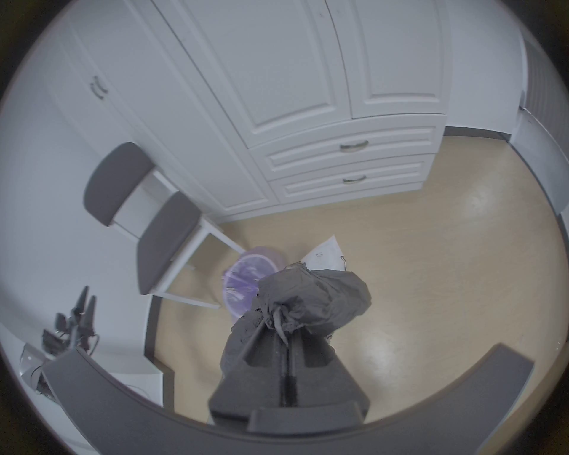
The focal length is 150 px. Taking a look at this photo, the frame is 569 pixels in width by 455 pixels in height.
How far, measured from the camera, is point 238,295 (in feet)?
1.718

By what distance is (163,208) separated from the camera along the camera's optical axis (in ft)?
2.035

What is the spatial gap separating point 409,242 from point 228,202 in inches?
37.92

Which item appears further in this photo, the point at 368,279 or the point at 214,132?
the point at 368,279

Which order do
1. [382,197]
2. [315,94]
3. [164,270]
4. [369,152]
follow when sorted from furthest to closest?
[382,197] > [369,152] > [164,270] > [315,94]

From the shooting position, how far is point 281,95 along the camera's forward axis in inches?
15.05

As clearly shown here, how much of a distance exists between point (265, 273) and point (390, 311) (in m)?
0.515

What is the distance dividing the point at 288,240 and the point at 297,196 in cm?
23.5

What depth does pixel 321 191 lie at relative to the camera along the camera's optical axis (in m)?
0.750

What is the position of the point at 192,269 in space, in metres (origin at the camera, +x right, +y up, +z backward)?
(-0.629, -0.286, -0.948)

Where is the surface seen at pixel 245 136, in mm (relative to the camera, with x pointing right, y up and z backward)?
(-141, 339, -511)

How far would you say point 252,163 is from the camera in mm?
618

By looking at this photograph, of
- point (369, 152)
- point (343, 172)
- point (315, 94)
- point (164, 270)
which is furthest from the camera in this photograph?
point (343, 172)

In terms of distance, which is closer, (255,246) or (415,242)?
(415,242)

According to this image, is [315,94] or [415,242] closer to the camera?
[315,94]

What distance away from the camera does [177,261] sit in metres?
0.483

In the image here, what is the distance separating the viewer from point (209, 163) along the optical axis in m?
0.615

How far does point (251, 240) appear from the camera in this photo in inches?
35.67

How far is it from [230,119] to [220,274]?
79.4 centimetres

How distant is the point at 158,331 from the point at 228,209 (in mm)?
1066

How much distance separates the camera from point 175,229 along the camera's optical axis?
1.577 ft

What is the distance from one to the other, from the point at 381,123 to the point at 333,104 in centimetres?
18.3

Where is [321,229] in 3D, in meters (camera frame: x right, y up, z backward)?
(0.191, -0.009, -0.781)
